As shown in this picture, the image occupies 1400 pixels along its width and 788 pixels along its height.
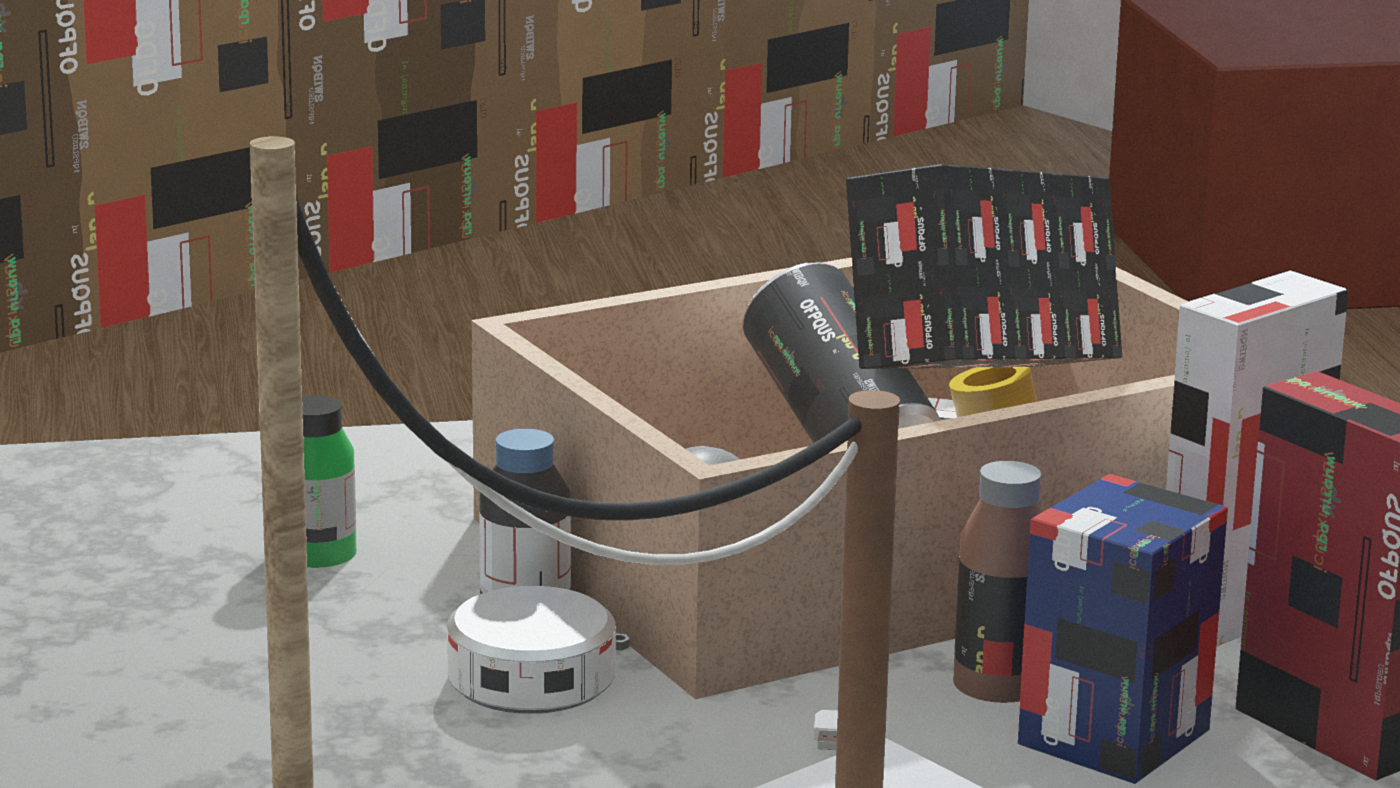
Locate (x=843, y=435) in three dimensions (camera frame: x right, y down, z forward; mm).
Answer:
(62, 18, 1366)

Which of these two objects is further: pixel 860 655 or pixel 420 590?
pixel 420 590

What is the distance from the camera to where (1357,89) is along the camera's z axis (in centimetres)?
426.1

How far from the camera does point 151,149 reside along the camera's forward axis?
165.18 inches

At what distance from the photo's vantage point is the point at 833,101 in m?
5.03

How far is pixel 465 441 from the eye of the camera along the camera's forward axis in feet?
6.27

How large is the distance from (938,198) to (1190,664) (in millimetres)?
295

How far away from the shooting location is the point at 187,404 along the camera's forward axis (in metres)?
3.96

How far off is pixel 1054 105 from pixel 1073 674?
12.600ft

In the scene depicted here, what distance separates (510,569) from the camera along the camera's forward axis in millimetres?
1650

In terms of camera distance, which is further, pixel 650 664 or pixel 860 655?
pixel 650 664

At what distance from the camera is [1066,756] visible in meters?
1.53

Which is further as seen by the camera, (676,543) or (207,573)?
(207,573)

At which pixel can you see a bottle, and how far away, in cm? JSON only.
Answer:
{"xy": [328, 484], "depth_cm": 171.7}

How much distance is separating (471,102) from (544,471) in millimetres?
2940

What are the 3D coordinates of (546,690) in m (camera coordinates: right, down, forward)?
(-0.076, 0.147, 1.564)

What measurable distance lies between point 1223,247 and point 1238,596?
8.865 feet

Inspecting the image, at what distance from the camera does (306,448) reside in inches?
67.42
